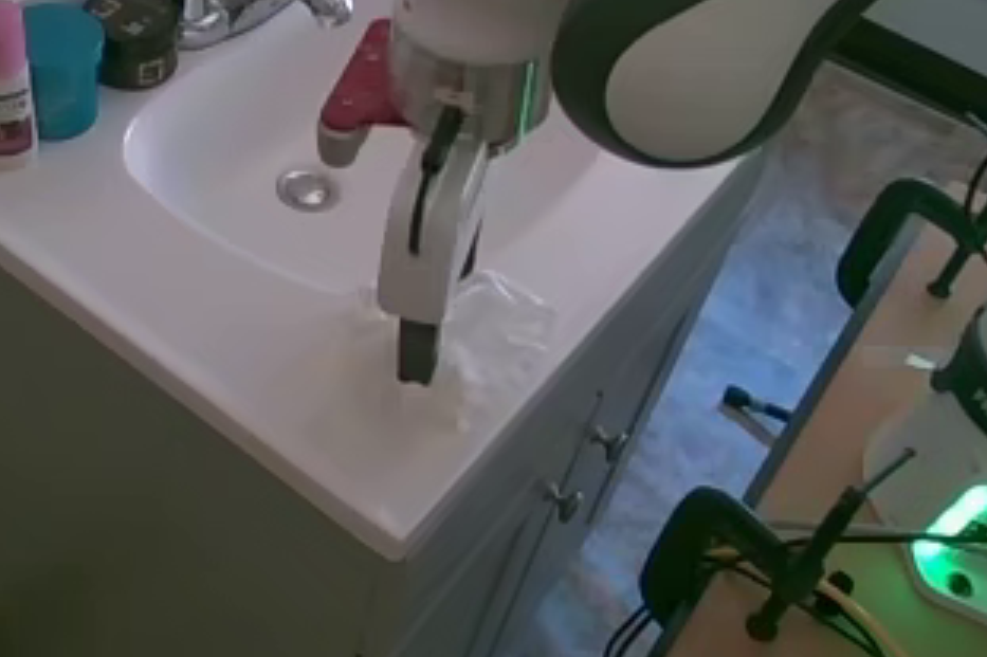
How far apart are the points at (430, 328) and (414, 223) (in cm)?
12.3
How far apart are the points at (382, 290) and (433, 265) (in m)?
0.033
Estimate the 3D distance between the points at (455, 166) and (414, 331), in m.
0.128
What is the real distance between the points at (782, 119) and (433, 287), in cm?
19.2
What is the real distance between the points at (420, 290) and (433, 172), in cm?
6.7
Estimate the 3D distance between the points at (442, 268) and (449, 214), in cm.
2.9
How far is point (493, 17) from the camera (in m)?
0.582
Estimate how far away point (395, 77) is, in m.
0.637
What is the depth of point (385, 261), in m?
0.616
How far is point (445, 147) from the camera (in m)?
0.602
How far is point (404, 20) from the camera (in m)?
0.613
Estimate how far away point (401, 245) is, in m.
0.608
